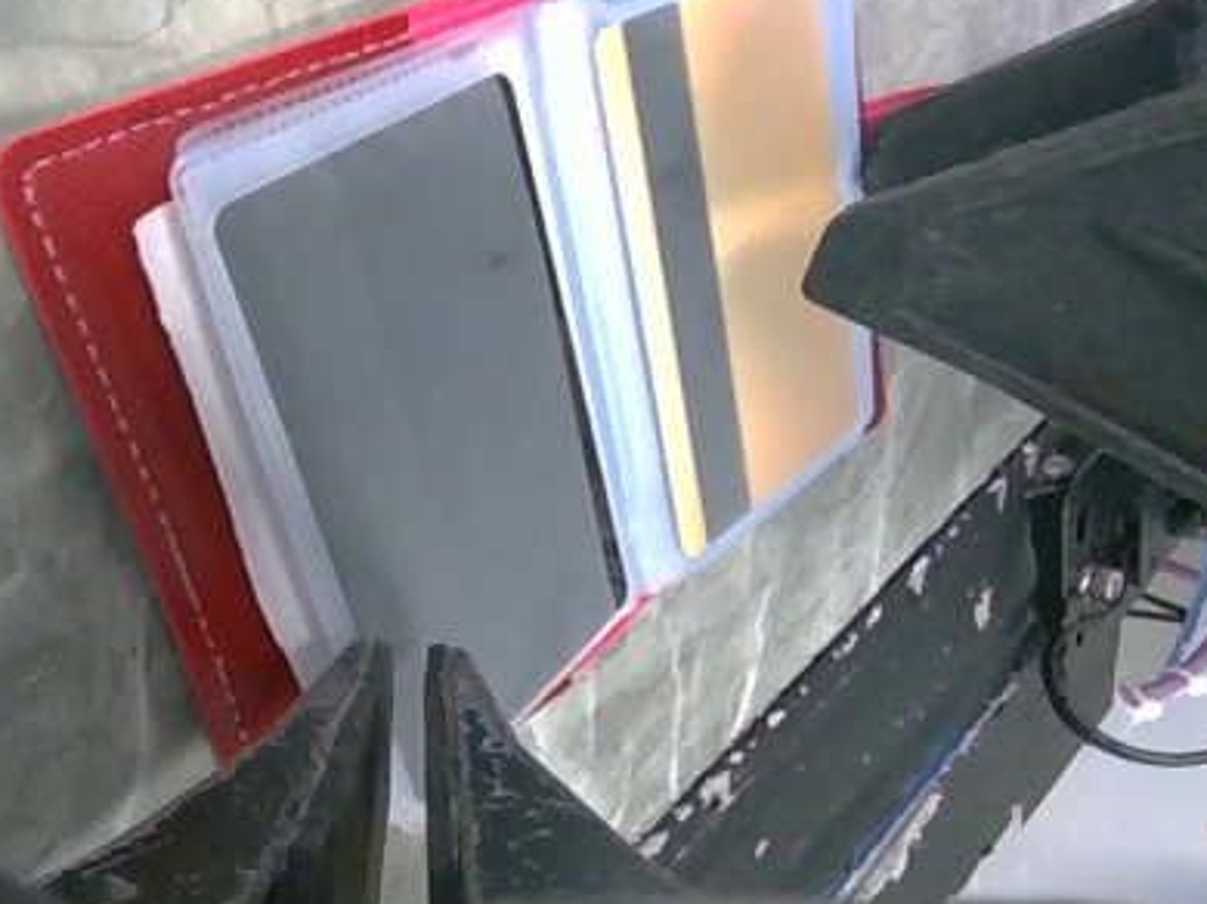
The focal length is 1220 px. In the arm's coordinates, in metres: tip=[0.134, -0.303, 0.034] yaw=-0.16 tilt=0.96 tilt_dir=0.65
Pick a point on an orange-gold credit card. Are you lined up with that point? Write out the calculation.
Orange-gold credit card: at (716, 88)
Where the gripper would land, going straight down: (391, 657)
Gap right in the image ≈ 0.066 m
Gap up in the image ≈ 0.075 m
Image right, in the arm's axes = (cos(yaw), sin(yaw)) = (cos(-0.16), sin(-0.16)) = (0.987, -0.159)
Image up, in the arm's axes = (-sin(yaw), cos(yaw)) = (0.159, 0.987)
Move = gap right * image right + gap up * image up = 0.066 * (0.987, -0.159) + 0.075 * (0.159, 0.987) = (0.077, 0.064) m
Goal = tip + move = (0.134, -0.303) + (0.077, 0.064) = (0.211, -0.239) m
Distance to move = sqrt(0.077^2 + 0.064^2) = 0.100 m
Lined up (within 0.02 m)? 0.100 >= 0.02, so no
